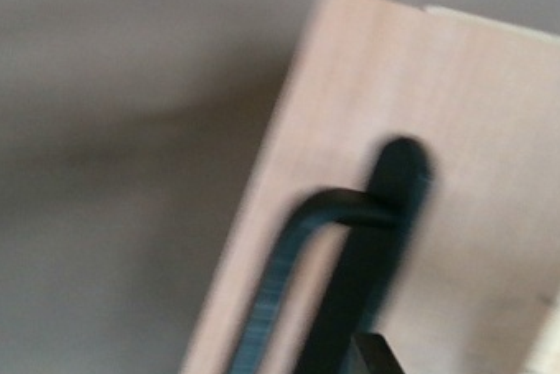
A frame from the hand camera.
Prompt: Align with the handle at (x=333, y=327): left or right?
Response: right

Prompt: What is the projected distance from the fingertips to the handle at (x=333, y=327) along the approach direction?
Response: around 47 millimeters

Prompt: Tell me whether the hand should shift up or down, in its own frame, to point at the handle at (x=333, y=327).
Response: down

